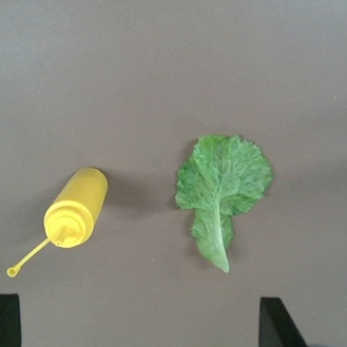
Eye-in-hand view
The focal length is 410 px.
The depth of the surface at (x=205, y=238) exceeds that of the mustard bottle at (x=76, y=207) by 14.0 cm.
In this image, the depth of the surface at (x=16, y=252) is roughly 55.0 cm.
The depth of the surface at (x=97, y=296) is 57.1 cm.
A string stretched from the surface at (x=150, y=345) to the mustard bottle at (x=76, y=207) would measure 30.6 cm.
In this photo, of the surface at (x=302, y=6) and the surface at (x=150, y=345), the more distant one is the surface at (x=150, y=345).
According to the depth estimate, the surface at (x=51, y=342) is 58.8 cm from the camera.
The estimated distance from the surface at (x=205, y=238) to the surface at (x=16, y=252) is 25.4 cm.
